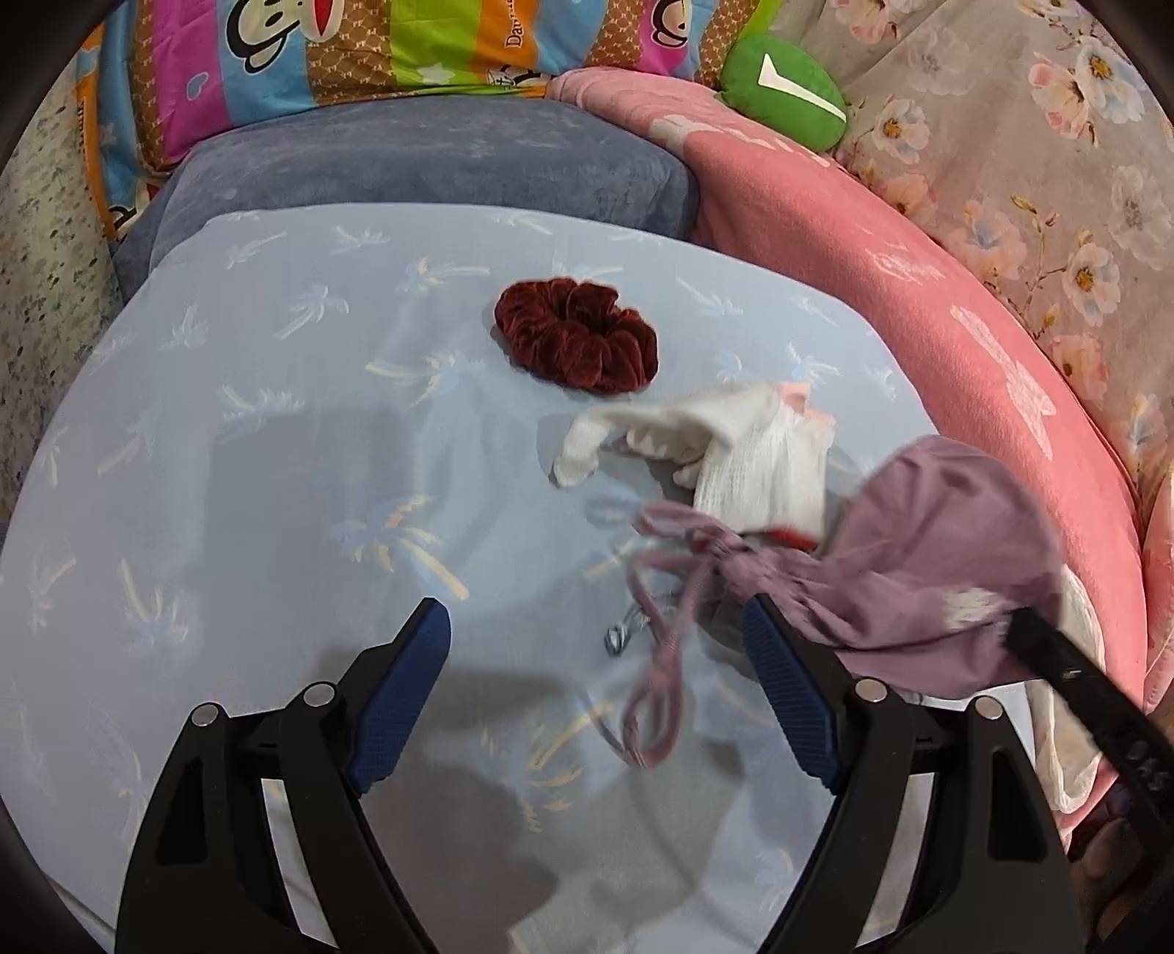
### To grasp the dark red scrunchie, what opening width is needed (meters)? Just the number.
0.085

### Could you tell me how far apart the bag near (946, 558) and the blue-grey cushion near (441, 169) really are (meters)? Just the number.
0.521

